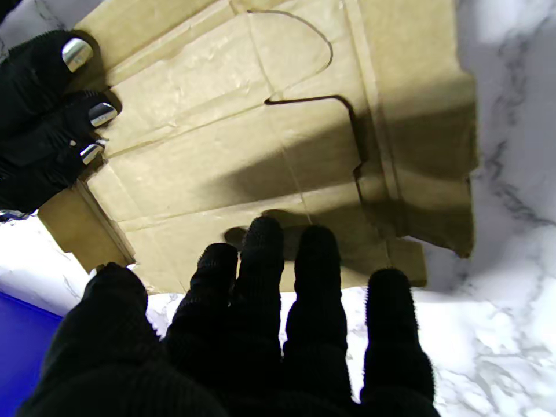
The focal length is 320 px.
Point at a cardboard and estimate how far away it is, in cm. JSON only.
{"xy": [296, 117], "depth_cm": 11.5}
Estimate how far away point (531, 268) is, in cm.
12.4
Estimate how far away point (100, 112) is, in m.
0.140
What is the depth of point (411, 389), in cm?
9.5
